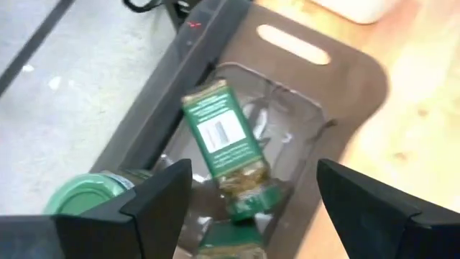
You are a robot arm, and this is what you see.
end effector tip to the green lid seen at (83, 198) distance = 8 cm.
